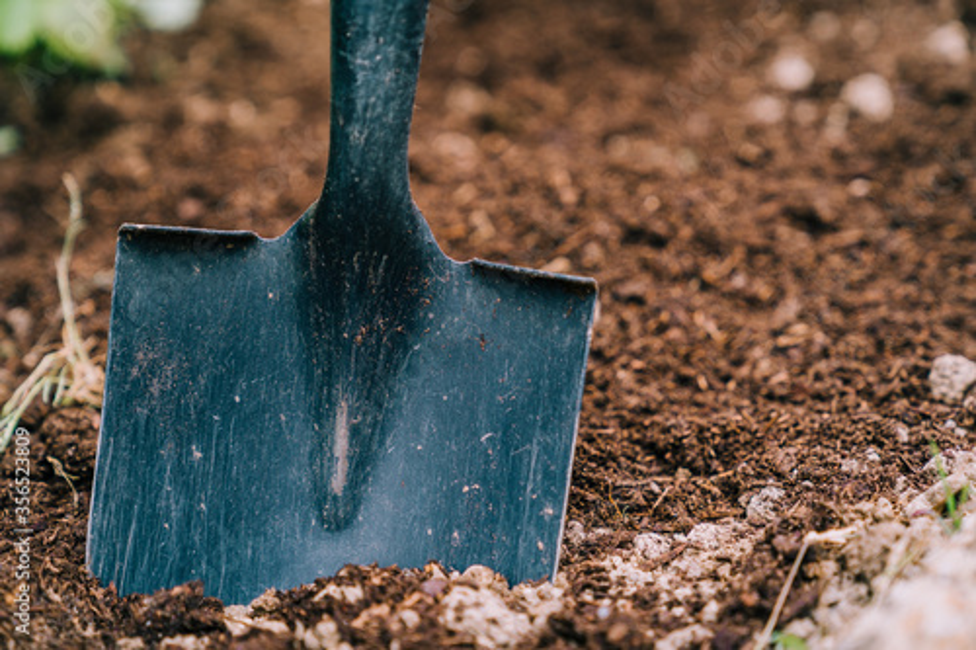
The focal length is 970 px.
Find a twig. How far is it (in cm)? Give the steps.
Position in the image: (795, 570)
Opposite edges: (756, 647), (852, 526)
Size in the image = √((852 - 756)² + (647 - 526)²) = 154 px
Real size ≈ 5.8 cm
Depth = focal length · real size / size in the image = 970 · 5.8 / 154 = 36.5 cm
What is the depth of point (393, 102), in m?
0.388
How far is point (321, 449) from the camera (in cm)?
40.6
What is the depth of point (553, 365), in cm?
40.7
